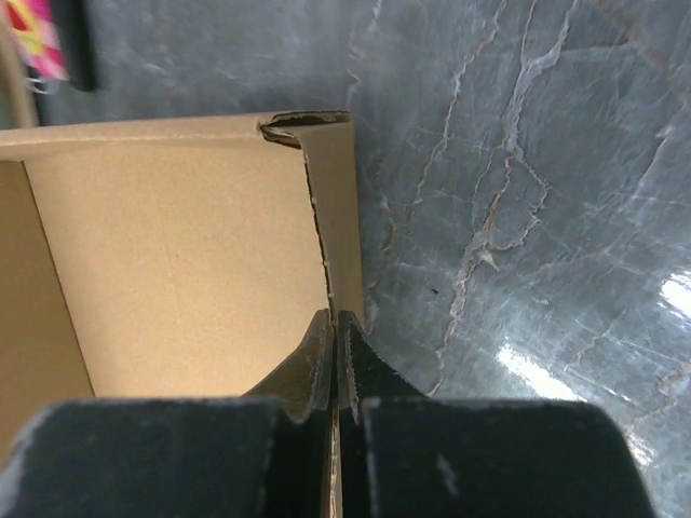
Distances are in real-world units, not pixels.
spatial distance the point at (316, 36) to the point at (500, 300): 12 centimeters
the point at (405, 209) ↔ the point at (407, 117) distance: 3 centimeters
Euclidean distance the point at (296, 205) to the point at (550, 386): 12 centimeters
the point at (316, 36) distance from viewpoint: 16 centimeters
